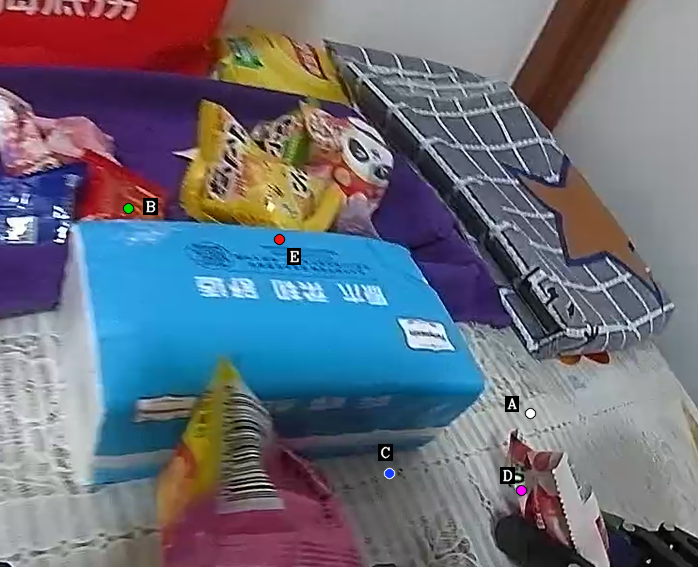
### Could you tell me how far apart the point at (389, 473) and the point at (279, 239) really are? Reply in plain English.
Around 11.3 cm, point to point.

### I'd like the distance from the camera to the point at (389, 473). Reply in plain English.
Approximately 24.9 cm.

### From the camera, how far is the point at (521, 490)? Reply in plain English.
It's about 26.1 cm away.

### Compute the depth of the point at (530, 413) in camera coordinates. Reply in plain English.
The camera is 33.1 cm from the point at (530, 413).

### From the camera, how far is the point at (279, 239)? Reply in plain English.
23.4 cm, roughly.

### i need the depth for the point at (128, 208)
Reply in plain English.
About 26.0 cm.

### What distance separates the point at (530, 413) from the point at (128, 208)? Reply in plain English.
25.0 cm or so.

